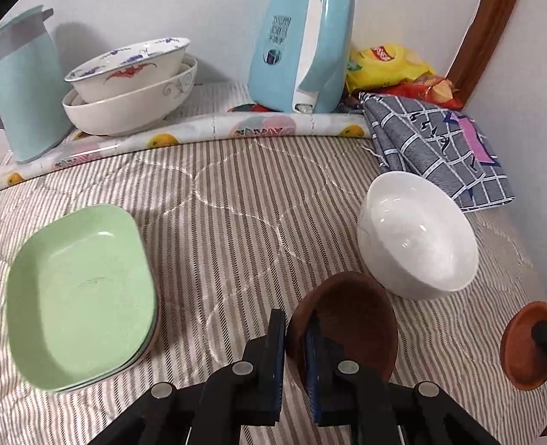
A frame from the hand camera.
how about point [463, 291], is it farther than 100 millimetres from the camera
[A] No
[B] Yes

B

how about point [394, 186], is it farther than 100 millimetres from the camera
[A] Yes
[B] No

A

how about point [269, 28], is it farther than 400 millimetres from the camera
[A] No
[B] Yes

A

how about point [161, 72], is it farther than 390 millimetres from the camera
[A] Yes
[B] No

B

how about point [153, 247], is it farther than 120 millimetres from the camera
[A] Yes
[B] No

A

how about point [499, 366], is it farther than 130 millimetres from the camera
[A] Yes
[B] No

A

